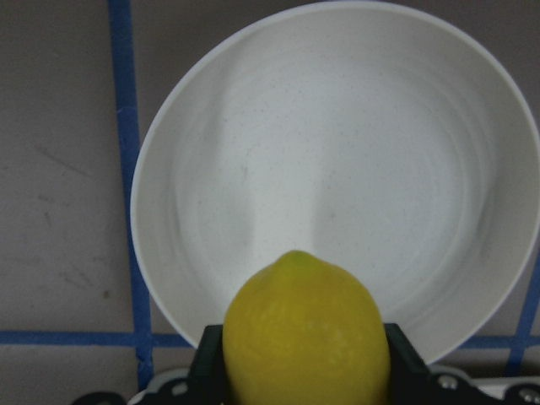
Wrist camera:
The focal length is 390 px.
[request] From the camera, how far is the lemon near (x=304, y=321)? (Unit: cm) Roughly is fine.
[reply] I'd estimate 12 cm.
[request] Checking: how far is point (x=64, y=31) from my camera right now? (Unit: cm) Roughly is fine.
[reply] It's about 18 cm away.
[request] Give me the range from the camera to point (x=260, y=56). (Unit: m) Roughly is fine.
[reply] Close to 0.18 m.
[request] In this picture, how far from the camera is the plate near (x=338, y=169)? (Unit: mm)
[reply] Approximately 203 mm.
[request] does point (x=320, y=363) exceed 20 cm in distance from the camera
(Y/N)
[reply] N
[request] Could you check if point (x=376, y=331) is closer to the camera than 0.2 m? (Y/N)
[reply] Y
